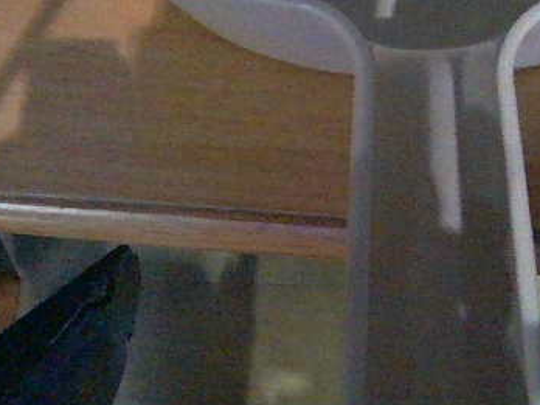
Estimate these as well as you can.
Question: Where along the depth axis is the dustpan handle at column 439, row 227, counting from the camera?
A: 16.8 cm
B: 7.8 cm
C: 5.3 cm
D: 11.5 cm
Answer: D

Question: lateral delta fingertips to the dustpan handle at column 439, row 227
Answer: right by 1.2 cm

